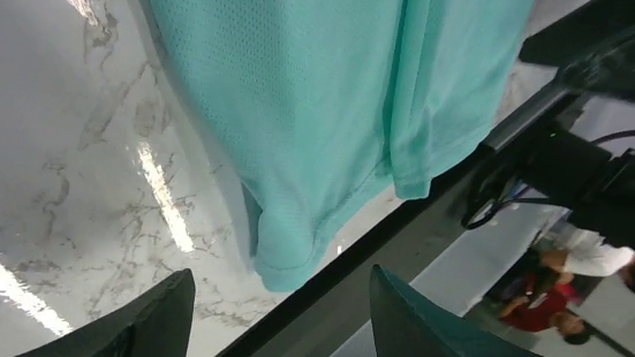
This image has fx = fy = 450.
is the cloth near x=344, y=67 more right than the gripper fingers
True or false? True
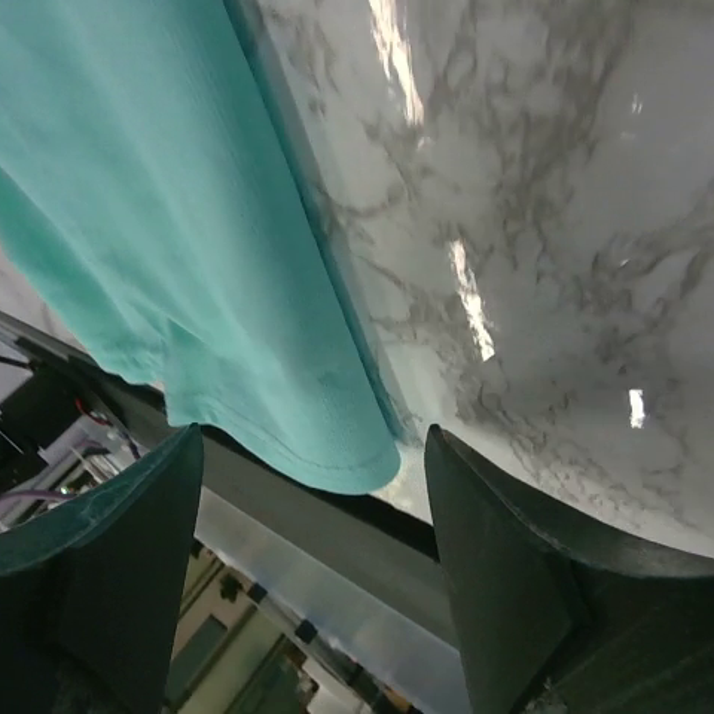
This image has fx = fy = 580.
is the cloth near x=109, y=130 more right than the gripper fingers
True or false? False
